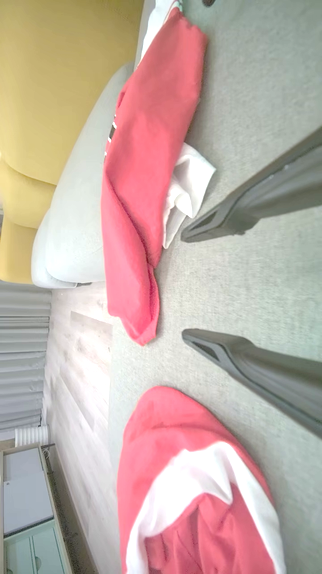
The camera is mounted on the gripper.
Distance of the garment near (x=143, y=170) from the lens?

~18.9 centimetres

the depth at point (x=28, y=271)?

~235.3 centimetres

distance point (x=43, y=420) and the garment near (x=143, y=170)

~375.4 centimetres

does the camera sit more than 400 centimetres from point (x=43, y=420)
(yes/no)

no

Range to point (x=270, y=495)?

~12.4 centimetres

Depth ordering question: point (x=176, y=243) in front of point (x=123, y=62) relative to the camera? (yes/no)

yes

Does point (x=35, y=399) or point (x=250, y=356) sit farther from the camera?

point (x=35, y=399)

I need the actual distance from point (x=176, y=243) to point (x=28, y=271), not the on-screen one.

~264.9 centimetres

